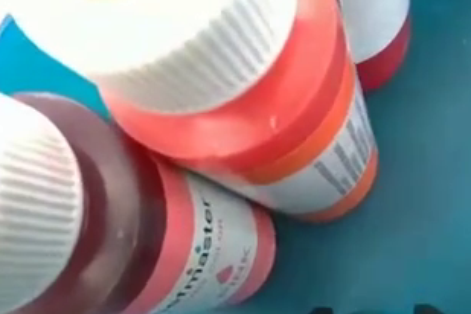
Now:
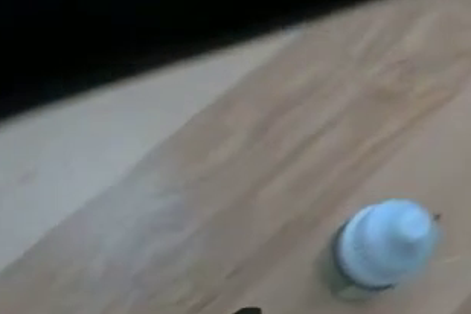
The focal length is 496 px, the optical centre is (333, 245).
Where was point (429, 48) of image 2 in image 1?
out of view
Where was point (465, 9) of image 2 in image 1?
out of view
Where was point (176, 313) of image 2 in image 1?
out of view
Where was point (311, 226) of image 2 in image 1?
out of view
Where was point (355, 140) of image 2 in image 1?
out of view
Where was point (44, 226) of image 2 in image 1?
out of view
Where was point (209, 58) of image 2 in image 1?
out of view
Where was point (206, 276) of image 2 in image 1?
out of view
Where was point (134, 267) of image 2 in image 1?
out of view
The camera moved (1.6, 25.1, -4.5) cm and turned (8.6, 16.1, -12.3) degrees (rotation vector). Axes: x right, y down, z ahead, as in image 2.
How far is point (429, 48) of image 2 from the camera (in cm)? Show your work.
In image 1: out of view, so can't triangulate
Depth ≈ 15.5 cm
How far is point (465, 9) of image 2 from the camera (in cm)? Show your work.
In image 1: out of view, so can't triangulate
Depth ≈ 16.0 cm
